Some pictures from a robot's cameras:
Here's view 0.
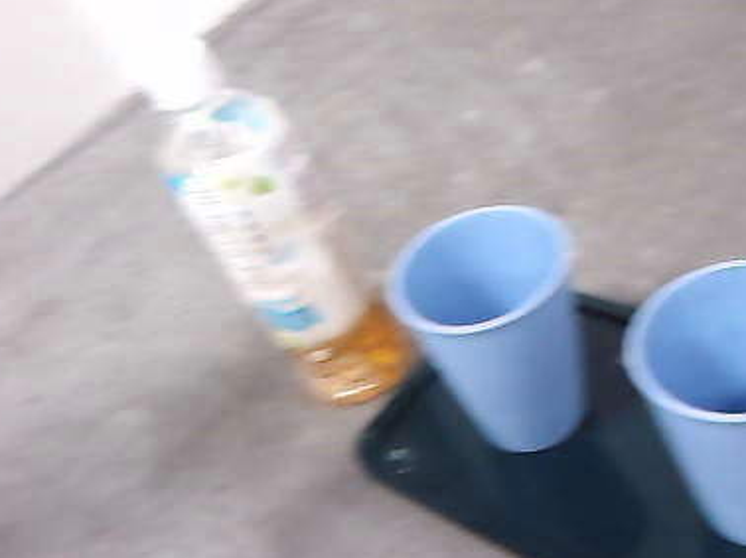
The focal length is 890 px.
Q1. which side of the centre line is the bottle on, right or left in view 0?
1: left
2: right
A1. 1: left

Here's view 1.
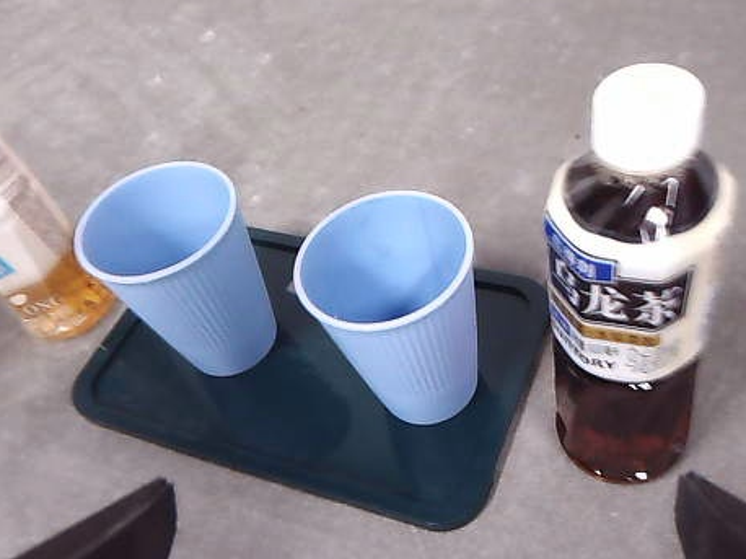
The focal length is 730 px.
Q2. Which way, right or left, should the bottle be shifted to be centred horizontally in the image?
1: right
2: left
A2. 2: left

